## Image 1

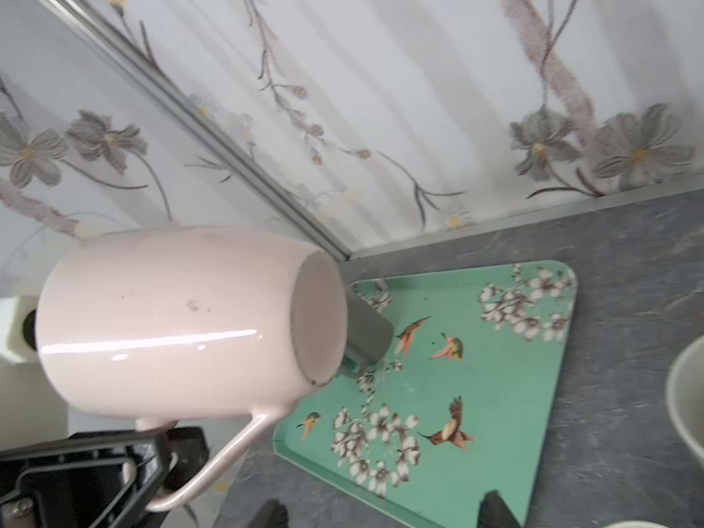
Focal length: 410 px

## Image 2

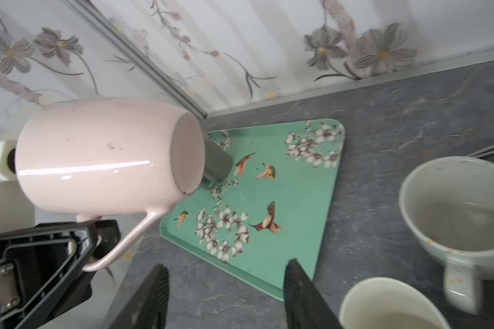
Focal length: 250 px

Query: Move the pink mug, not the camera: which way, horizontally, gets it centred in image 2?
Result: Right
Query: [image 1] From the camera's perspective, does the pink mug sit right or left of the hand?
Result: Left
